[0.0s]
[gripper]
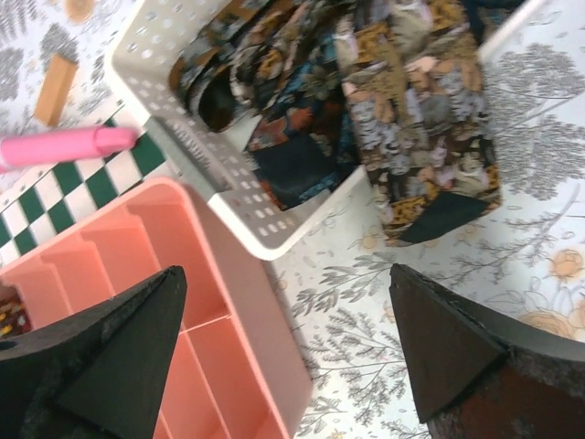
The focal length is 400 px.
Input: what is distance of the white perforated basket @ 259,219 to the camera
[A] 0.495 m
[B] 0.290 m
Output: B
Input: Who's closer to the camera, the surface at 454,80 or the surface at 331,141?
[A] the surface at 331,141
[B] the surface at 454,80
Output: B
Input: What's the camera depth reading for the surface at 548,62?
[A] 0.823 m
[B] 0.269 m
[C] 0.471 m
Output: B
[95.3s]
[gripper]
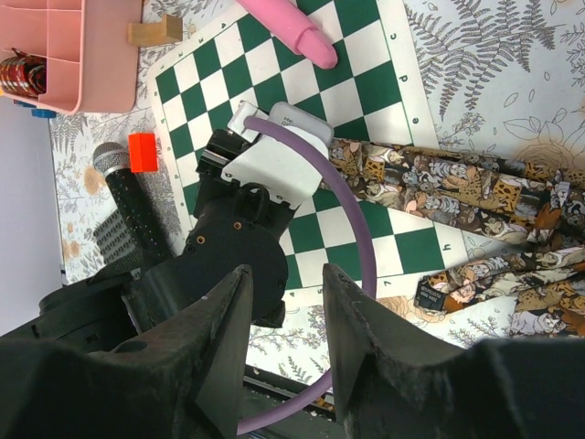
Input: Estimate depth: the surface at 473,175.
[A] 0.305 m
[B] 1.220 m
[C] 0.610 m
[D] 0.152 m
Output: A
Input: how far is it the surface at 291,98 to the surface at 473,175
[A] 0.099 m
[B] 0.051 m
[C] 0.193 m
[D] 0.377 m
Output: C
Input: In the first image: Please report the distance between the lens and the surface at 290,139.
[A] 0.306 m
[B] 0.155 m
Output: A
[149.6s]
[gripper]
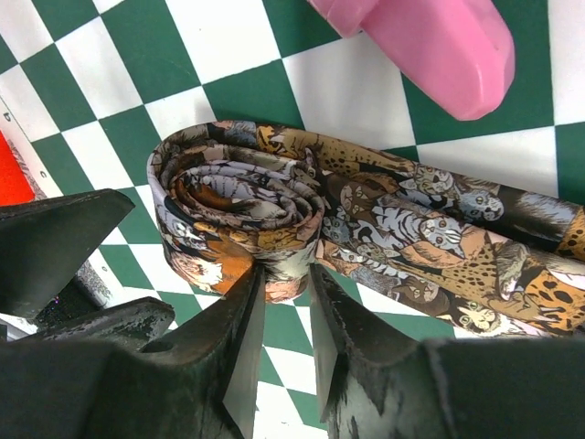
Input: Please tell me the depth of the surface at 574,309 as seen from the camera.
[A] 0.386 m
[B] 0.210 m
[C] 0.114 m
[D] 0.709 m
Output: C
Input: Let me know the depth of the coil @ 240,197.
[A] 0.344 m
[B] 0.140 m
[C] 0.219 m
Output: B
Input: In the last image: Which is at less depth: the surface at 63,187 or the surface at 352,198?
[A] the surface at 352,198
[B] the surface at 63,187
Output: A
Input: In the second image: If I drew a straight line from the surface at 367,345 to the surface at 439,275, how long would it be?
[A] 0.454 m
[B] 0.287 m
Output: B
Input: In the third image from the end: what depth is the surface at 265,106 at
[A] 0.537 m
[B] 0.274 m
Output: B
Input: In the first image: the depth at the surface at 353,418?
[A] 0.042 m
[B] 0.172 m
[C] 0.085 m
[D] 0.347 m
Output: D
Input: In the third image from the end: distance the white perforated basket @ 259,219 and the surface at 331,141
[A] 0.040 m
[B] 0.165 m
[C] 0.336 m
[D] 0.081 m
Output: D
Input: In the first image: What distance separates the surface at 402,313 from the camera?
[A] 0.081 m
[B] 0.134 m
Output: B
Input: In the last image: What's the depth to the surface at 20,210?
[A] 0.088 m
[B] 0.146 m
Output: B
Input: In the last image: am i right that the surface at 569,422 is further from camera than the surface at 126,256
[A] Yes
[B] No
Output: B
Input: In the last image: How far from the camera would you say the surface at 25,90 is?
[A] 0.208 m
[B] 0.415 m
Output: A
